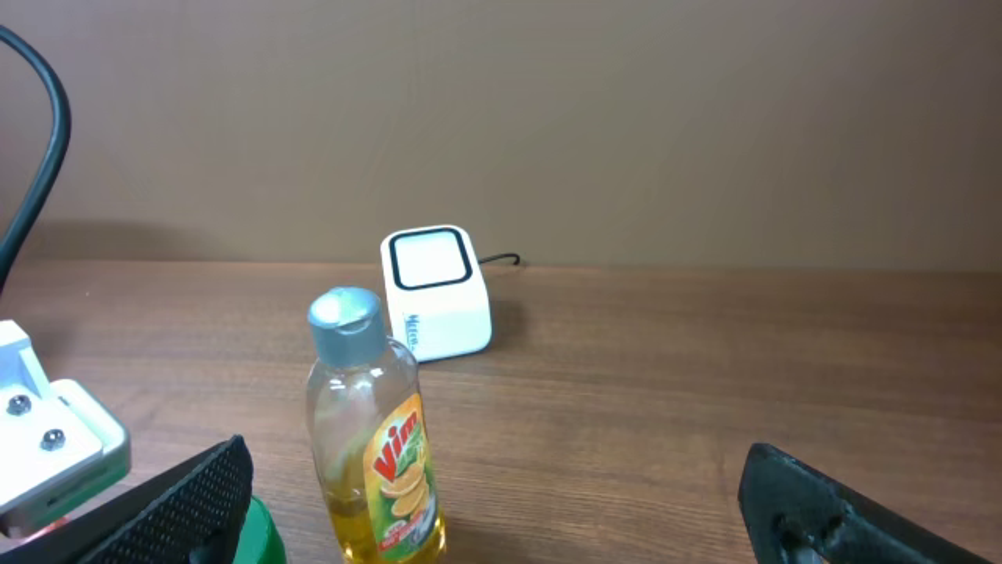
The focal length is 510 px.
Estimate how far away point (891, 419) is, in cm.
35.9
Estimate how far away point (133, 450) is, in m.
0.38
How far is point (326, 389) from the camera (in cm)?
22.9
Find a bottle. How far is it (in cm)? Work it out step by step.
Pixel: (364, 392)
Endpoints: (311, 438), (423, 419)
Apparent span = √((423 - 311)² + (438 - 419)²) = 114 px
Real span ≈ 5.3 cm
Depth = focal length × real span / apparent span = 510 × 5.3 / 114 = 23.7 cm
